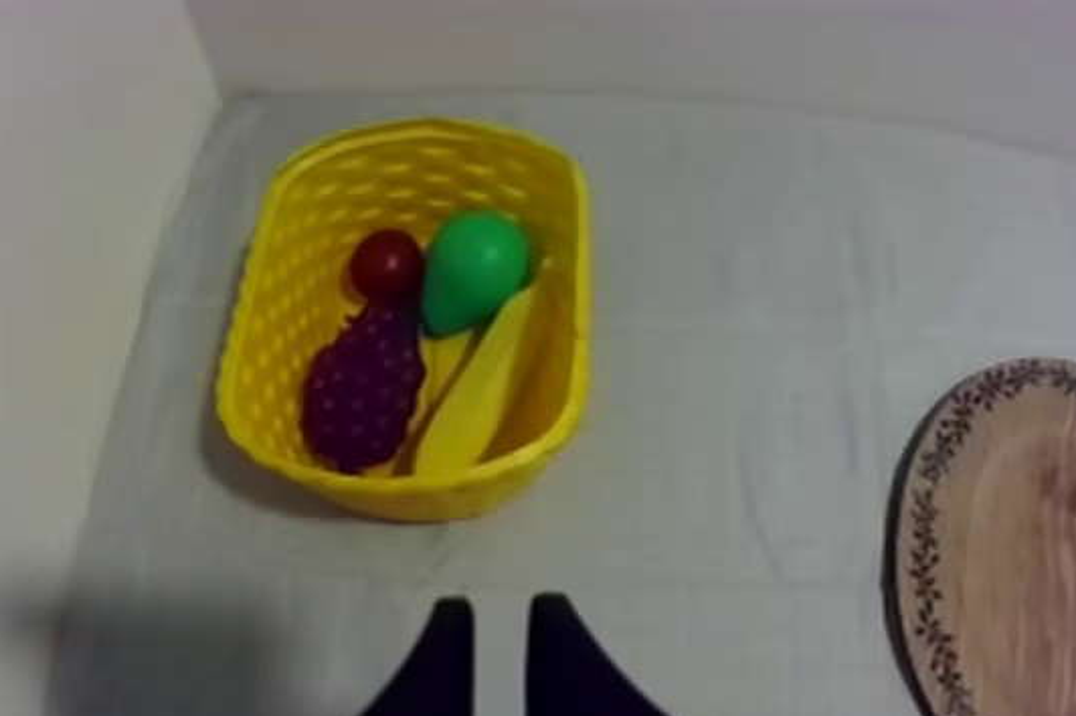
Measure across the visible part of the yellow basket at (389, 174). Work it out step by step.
Physical size ≈ 18.9 cm
Opposite edges: (245, 273), (586, 359)
Size in the image = √((586 - 245)² + (359 - 273)²) = 352 px
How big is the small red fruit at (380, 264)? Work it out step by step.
Physical size ≈ 4.6 cm
Opposite edges: (350, 264), (423, 264)
Size in the image = 423 - 350 = 73 px
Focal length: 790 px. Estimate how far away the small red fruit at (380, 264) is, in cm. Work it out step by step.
Distance from the camera = focal length × physical size / size in the image = 790 × 4.6 / 73 = 49.8 cm
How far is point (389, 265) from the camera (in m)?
0.485
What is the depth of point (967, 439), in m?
0.438
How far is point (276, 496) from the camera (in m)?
0.476
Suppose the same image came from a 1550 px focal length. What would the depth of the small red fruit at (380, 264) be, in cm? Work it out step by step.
Distance from the camera = focal length × physical size / size in the image = 1550 × 4.6 / 73 = 97.7 cm
